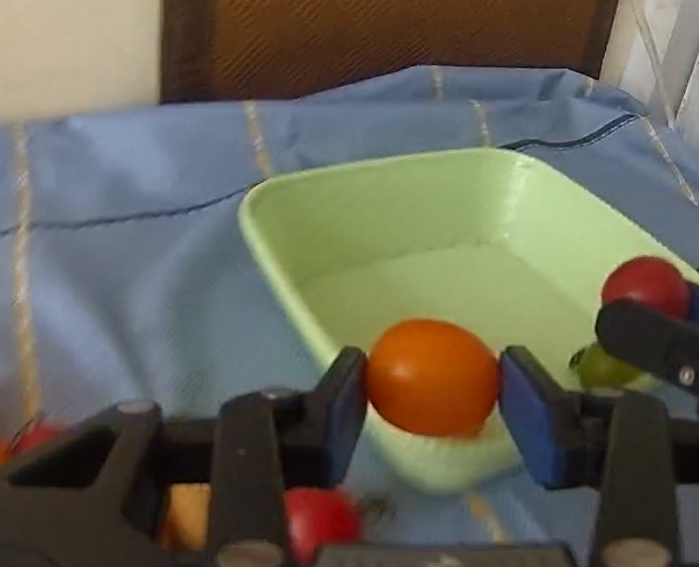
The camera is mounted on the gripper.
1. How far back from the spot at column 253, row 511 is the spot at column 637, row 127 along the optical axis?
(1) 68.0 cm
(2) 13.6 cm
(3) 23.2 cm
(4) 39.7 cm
(4) 39.7 cm
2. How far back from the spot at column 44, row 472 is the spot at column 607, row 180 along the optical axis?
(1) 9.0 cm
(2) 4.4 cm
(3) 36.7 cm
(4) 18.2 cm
(3) 36.7 cm
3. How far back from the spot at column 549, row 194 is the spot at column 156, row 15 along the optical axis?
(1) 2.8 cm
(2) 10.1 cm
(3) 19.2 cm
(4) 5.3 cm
(4) 5.3 cm
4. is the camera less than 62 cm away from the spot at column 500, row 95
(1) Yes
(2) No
(1) Yes
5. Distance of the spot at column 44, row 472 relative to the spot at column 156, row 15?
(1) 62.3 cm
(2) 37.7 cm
(2) 37.7 cm
